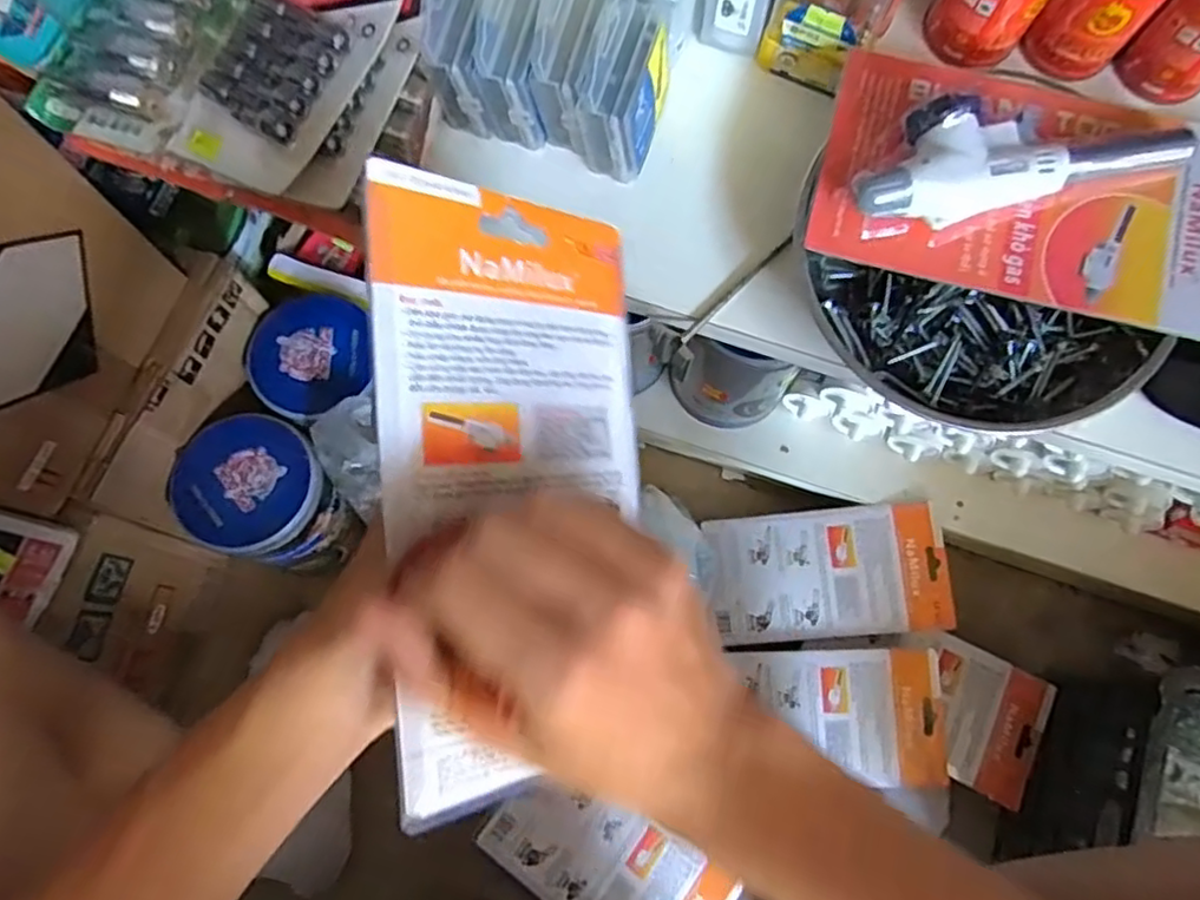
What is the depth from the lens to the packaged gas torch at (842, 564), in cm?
67.5
